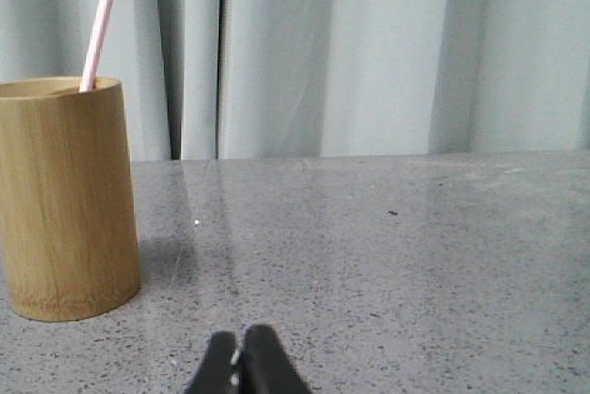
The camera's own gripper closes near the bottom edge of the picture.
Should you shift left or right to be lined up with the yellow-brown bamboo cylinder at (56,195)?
left
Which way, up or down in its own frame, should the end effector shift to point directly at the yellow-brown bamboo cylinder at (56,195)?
down
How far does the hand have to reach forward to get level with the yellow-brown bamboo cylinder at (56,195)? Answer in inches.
8.2 in
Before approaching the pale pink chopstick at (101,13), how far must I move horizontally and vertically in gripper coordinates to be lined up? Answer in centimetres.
9.0 cm left / 4.9 cm up
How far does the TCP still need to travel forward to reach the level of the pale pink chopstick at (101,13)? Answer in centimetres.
30.2 cm
